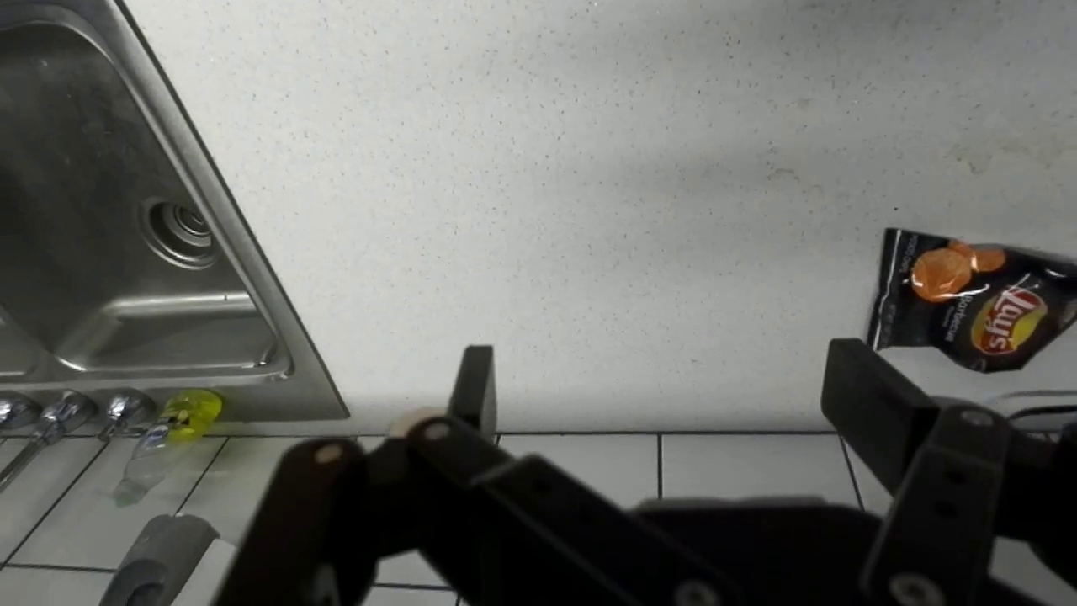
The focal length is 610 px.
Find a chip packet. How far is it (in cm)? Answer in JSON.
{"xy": [978, 300], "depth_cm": 51.7}
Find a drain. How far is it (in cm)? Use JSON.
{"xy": [173, 225], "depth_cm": 84.7}
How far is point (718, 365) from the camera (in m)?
0.663
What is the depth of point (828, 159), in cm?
50.5
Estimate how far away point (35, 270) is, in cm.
81.0
